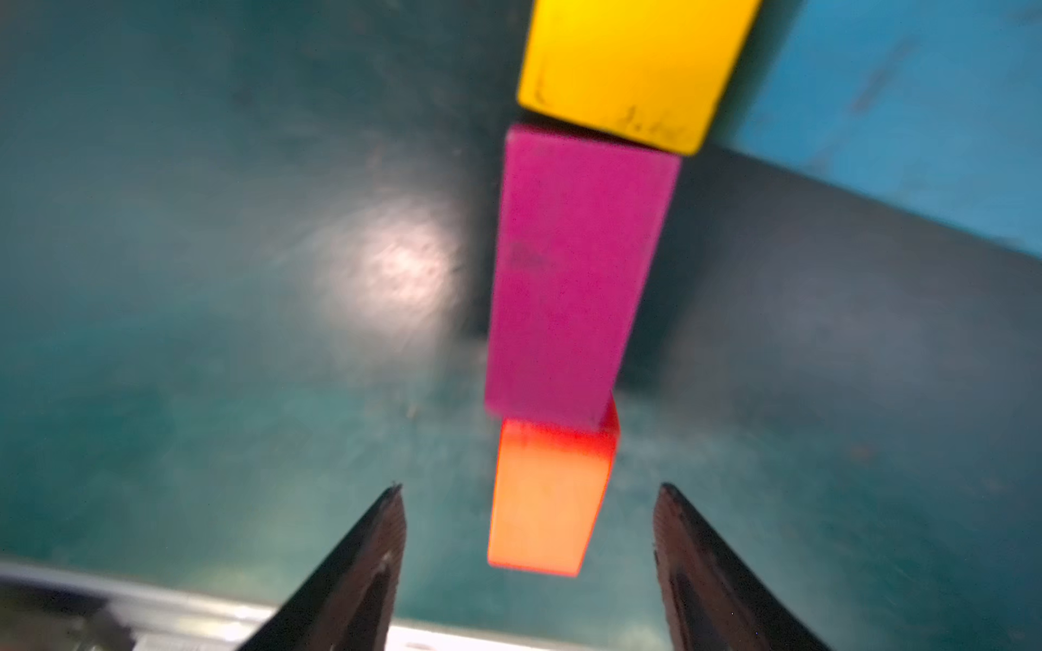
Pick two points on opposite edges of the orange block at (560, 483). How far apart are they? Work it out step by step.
Actual span ≈ 3.1 cm
Edge pixels: (497, 476), (605, 489)
Span in the image = √((605 - 497)² + (489 - 476)²) = 109 px
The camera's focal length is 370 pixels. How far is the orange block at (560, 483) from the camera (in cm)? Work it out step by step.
Distance from the camera = focal length · actual span / span in the image = 370 · 3.1 / 109 = 10.5 cm
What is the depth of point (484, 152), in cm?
7.9
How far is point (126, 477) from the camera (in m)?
0.14
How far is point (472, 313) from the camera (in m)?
0.10
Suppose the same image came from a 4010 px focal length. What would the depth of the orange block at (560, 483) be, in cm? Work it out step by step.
Distance from the camera = focal length · actual span / span in the image = 4010 · 3.1 / 109 = 114.0 cm
